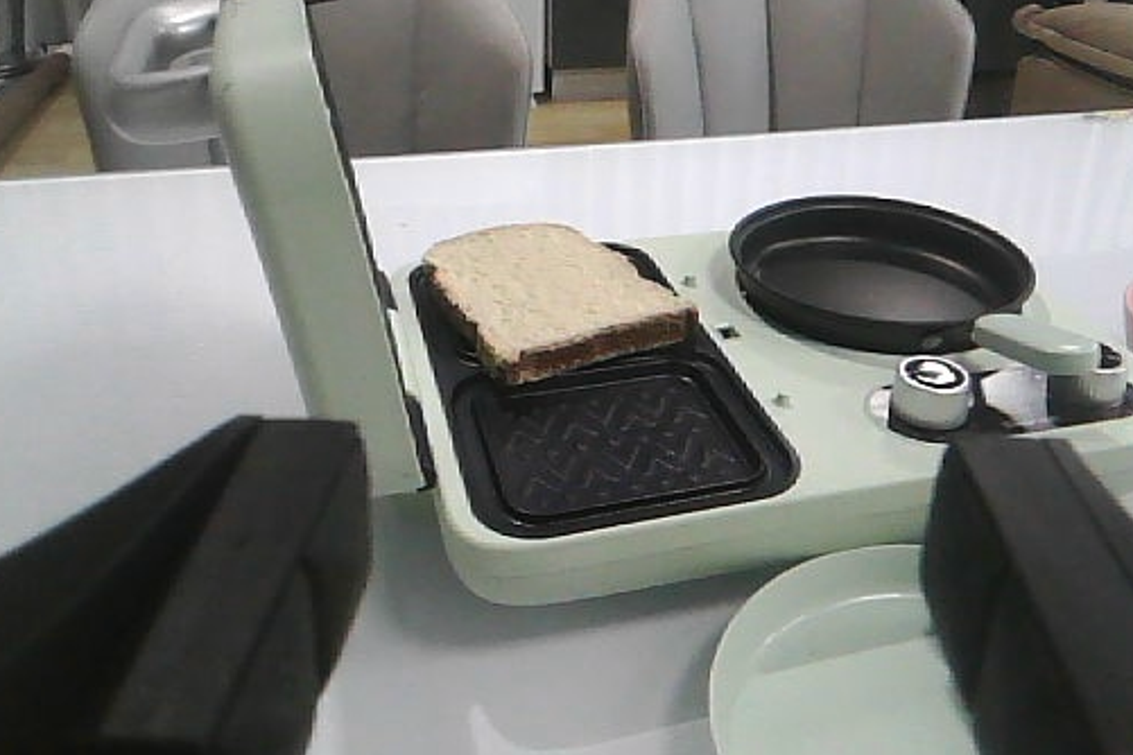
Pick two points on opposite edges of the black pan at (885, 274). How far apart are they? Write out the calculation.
True span: about 16.6 cm
Opposite edges: (738, 274), (1034, 274)
Span in pixels = 1034 - 738 = 296 px
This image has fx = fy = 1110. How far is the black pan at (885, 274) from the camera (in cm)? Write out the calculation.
Depth = focal length * true span / span in pixels = 1110 * 16.6 / 296 = 62.2 cm
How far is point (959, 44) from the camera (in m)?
1.424
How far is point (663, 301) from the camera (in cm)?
54.5
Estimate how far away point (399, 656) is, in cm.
43.5
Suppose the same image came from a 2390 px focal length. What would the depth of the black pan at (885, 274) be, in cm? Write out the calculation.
Depth = focal length * true span / span in pixels = 2390 * 16.6 / 296 = 134.0 cm
